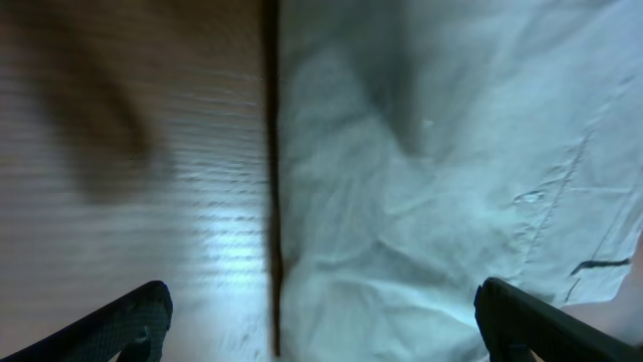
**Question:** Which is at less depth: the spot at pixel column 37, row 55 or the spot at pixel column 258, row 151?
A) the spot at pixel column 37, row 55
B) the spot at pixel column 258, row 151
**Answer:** A)

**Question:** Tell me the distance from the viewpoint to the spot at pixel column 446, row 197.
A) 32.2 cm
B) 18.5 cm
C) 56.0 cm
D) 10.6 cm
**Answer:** B)

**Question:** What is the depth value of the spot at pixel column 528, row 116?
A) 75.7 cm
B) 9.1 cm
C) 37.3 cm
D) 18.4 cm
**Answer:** D)

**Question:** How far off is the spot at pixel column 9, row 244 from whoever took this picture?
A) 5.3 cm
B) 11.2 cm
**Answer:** B)

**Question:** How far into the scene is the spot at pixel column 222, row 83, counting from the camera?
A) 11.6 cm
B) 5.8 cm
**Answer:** A)

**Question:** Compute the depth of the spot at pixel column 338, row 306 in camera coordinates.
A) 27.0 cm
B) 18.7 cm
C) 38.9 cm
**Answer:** B)

